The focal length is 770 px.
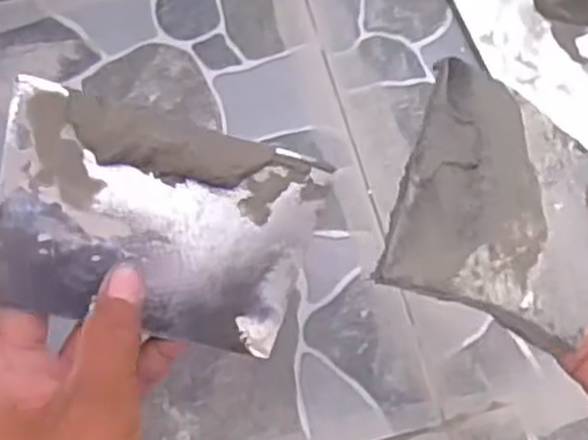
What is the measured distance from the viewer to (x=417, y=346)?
531 mm

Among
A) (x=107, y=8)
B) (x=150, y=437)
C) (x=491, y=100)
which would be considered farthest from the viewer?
(x=107, y=8)

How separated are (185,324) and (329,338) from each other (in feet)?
0.716

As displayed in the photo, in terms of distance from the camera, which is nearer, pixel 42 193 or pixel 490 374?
pixel 42 193

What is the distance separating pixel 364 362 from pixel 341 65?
0.227 m

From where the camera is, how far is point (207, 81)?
585mm

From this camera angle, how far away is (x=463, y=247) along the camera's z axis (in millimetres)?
256

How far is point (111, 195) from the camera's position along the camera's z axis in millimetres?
318

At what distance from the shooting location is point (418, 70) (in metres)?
0.596

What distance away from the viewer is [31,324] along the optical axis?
1.019 feet

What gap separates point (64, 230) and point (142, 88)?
0.284 meters

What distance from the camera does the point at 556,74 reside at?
593mm

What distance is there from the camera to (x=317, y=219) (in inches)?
13.58

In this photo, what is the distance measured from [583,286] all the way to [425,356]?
0.265 metres

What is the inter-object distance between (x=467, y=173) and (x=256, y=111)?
1.095ft

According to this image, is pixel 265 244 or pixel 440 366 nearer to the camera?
pixel 265 244

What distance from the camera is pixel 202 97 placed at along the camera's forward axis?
1.900 feet

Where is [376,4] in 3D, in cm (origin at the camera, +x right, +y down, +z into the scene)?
(6.7, -17.4, 61.4)

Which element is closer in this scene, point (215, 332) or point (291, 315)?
point (215, 332)

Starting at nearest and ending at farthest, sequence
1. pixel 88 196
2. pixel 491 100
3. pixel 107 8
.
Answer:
1. pixel 491 100
2. pixel 88 196
3. pixel 107 8

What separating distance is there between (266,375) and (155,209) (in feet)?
0.747

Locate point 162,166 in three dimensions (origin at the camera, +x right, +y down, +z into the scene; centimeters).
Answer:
(-5.4, -2.2, 31.6)

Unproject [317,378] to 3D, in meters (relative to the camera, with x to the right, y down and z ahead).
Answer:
(0.015, 0.104, 0.520)
